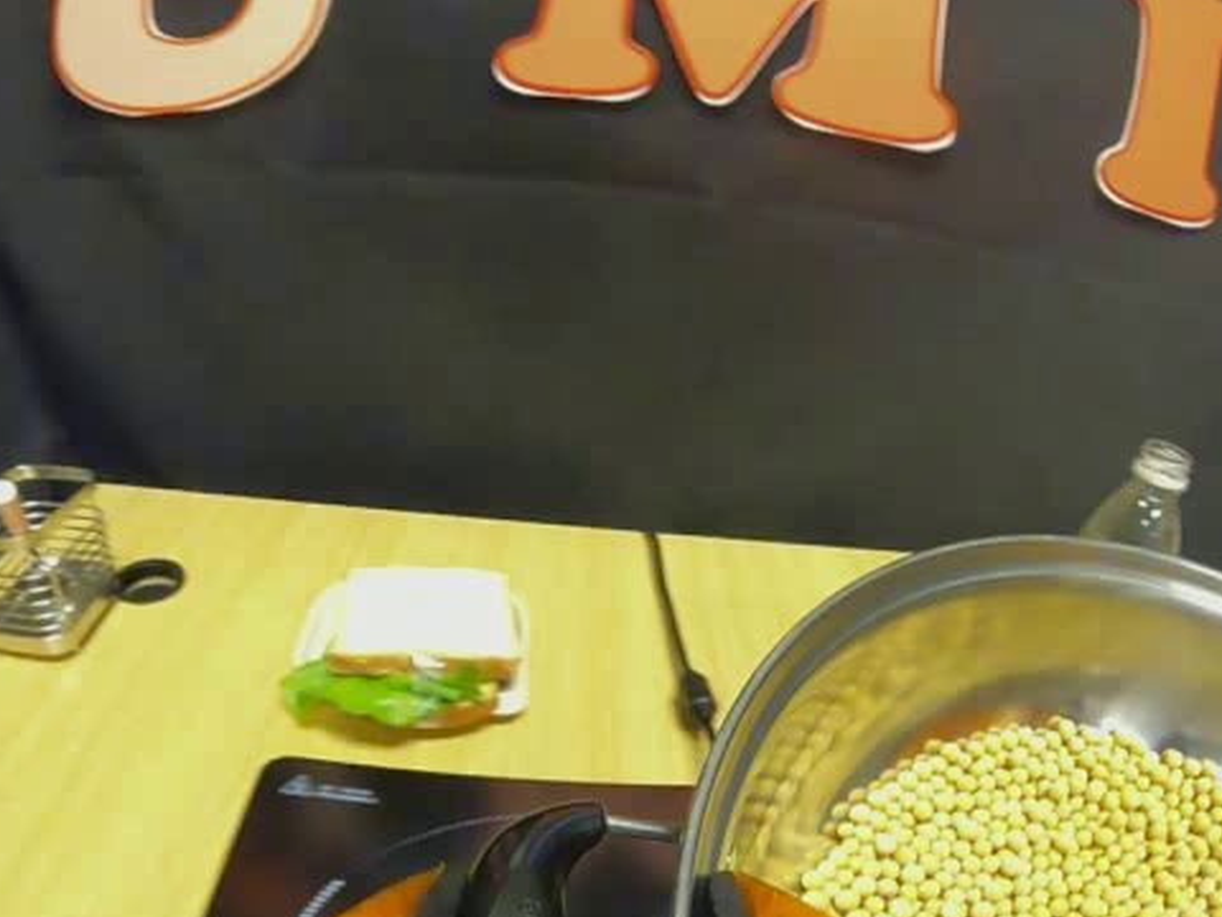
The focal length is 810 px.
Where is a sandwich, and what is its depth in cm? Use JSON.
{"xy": [418, 663], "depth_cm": 43.4}
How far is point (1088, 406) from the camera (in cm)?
70.0
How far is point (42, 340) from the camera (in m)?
0.700
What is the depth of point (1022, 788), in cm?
21.2
